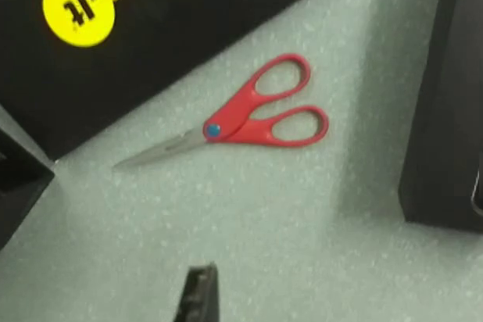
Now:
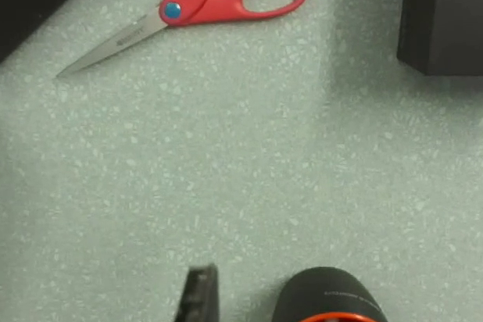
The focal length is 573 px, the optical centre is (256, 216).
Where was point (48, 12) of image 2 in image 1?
[116, 118]
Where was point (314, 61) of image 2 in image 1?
[327, 184]
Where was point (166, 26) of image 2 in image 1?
[207, 141]
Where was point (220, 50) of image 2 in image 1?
[249, 164]
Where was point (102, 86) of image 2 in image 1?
[150, 178]
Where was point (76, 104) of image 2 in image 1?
[126, 189]
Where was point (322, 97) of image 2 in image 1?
[330, 215]
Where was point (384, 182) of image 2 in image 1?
[377, 295]
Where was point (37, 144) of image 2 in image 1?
[90, 215]
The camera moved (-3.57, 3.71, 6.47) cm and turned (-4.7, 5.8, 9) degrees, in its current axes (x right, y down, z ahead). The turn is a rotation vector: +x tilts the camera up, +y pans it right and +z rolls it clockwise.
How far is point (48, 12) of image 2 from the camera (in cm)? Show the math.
Match in image 1: (116, 118)
Lens distortion: small
Corrected for the turn = (116, 118) rotated by (4.7, -5.8, -9) degrees = (32, 94)
Parallax in y = 94 - 12 = 82 px
Pixels from centre = 94 - 216 = -122 px
Depth = (focal length * move down - pixels from centre * move ahead) / parallax = (573 * 3.71 - (-122) * 6.47) / 82 = (2125.83 - (-789.34)) / 82 = 2915.17 / 82 = 35.6 cm
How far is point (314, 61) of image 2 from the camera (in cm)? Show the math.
Match in image 1: (327, 184)
Lens distortion: small
Corrected for the turn = (327, 184) rotated by (4.7, -5.8, -9) degrees = (260, 131)
Parallax in y = 131 - 61 = 70 px
Pixels from centre = 131 - 216 = -85 px
Depth = (focal length * move down - pixels from centre * move ahead) / parallax = (573 * 3.71 - (-85) * 6.47) / 70 = (2125.83 - (-549.95)) / 70 = 2675.78 / 70 = 38.2 cm
